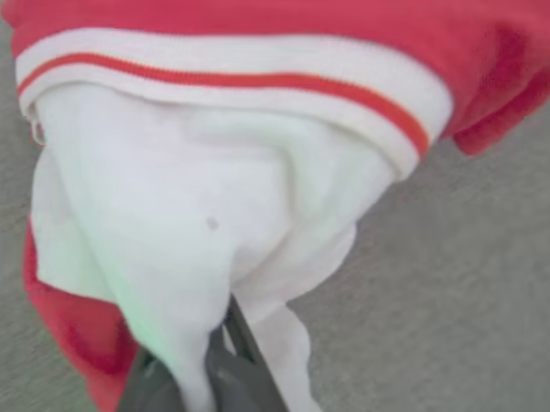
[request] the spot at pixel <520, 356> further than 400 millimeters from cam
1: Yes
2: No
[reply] 2
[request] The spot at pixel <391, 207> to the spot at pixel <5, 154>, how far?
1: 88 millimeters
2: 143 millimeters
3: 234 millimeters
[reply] 2
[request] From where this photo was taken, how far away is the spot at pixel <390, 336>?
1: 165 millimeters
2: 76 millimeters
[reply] 1
